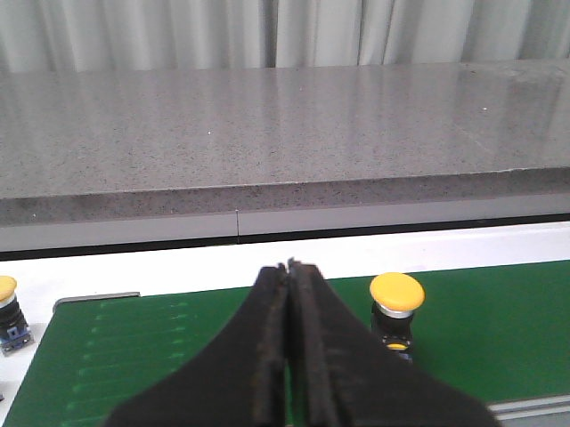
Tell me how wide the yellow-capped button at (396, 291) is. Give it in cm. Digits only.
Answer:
4.0
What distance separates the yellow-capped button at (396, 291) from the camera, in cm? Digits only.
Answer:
33.3
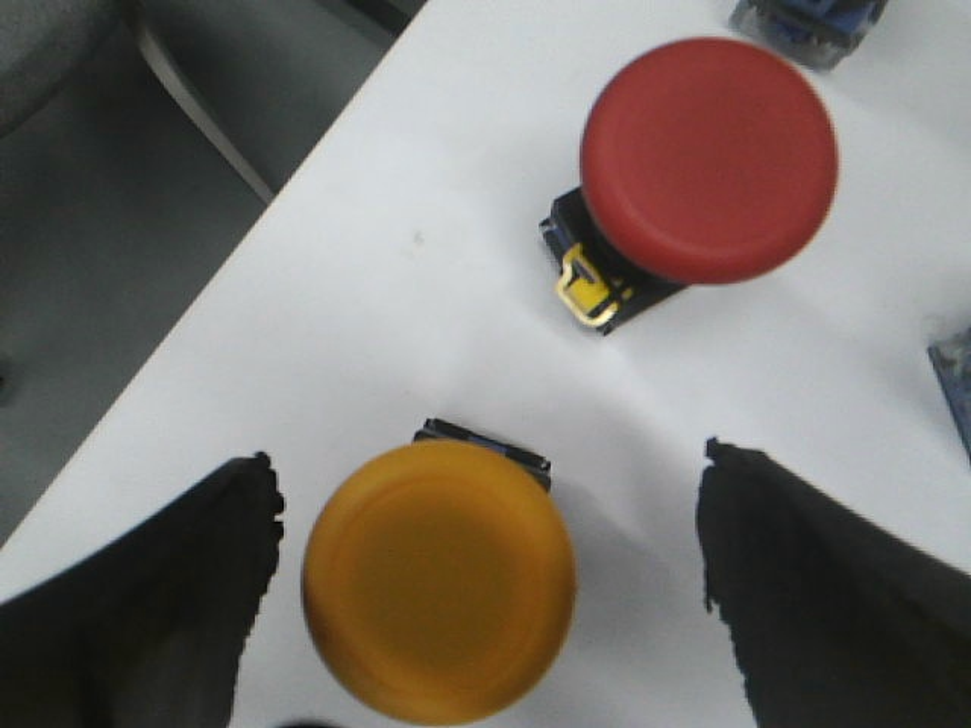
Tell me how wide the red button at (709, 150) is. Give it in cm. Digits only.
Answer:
3.7
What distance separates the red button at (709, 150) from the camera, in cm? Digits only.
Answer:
11.0
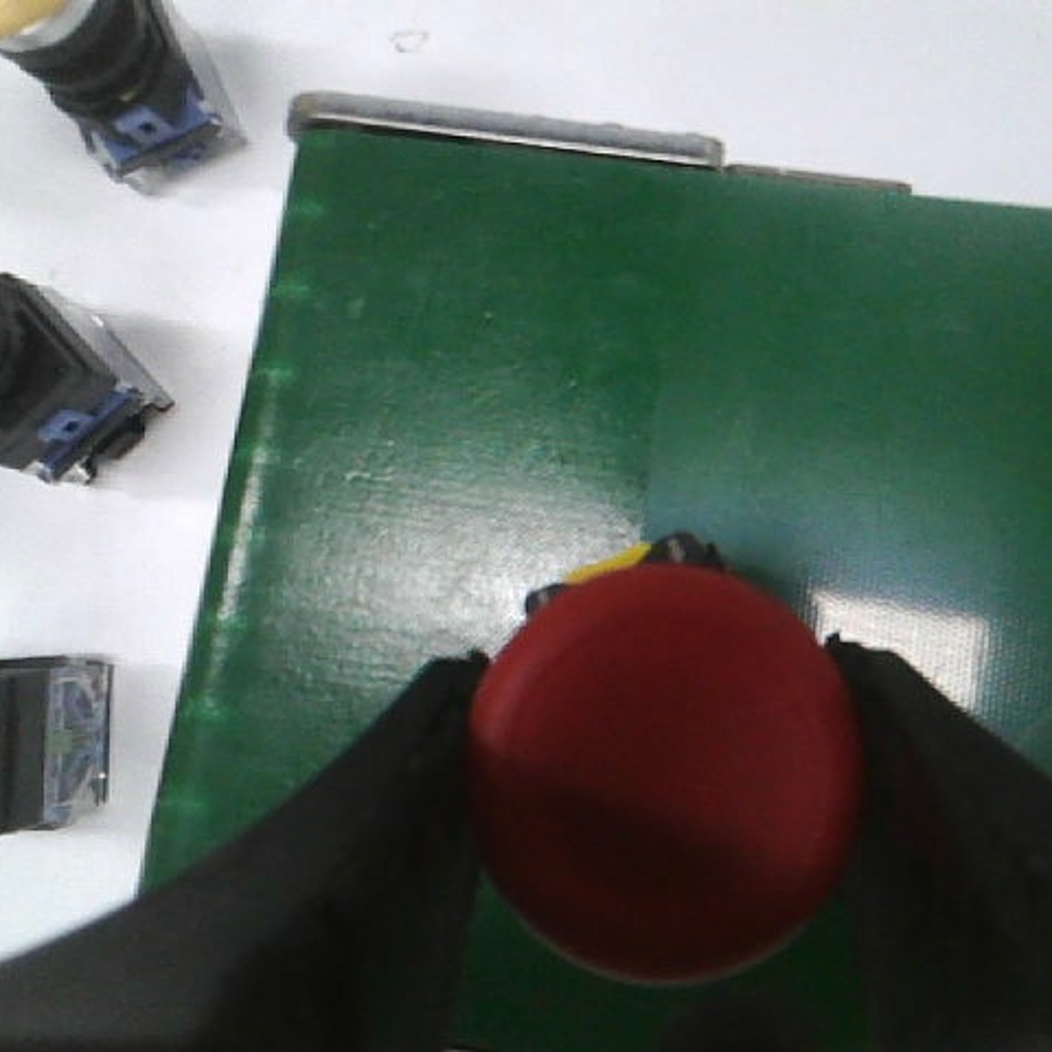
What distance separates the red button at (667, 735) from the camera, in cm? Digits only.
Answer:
10.7
